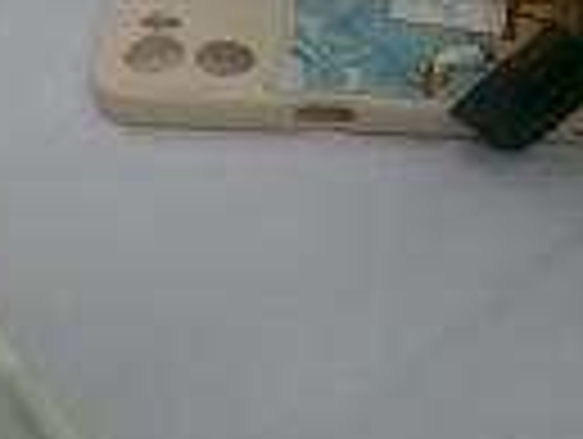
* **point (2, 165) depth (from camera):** 10.7 inches
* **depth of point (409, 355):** 9.3 inches
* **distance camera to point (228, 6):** 12.2 inches
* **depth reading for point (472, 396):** 9.0 inches
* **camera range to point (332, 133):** 11.4 inches
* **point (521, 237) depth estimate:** 10.4 inches
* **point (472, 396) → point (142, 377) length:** 3.0 inches
